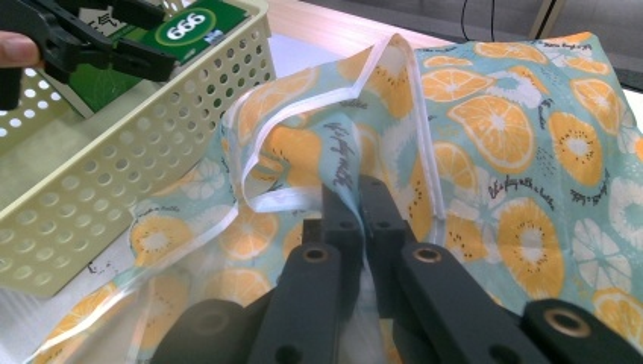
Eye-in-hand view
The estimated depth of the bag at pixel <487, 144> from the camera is 0.157 m.
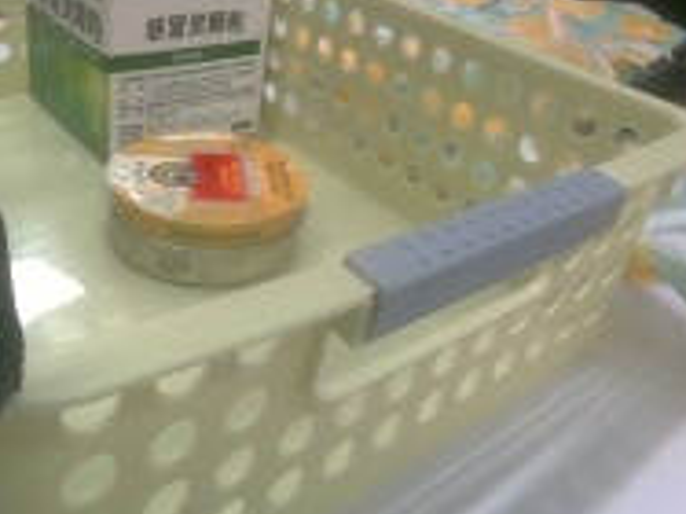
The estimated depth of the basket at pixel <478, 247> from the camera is 0.149 m.
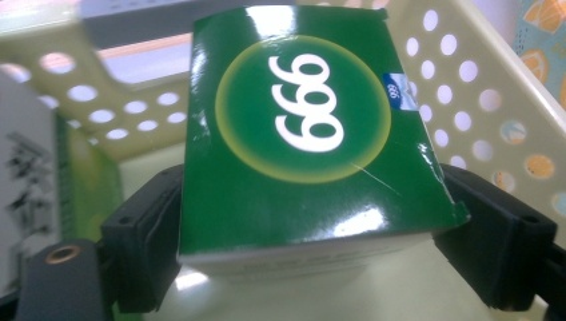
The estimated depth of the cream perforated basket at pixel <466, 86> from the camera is 0.121 m.
